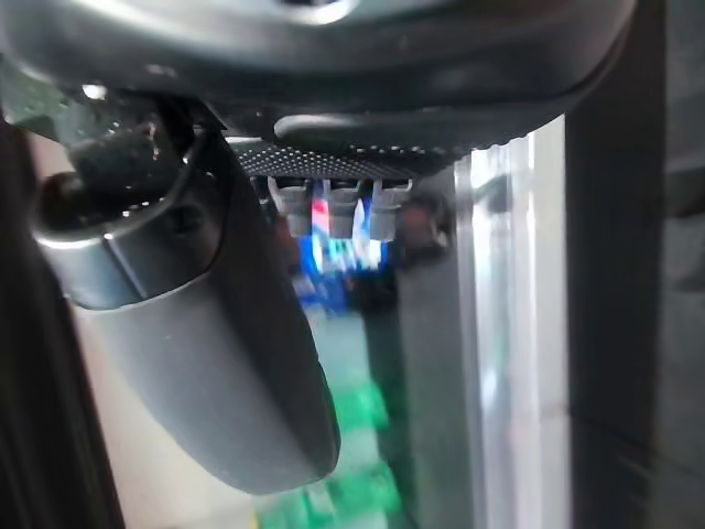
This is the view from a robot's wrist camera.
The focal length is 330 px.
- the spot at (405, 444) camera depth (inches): 17.9
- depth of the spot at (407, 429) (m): 0.457
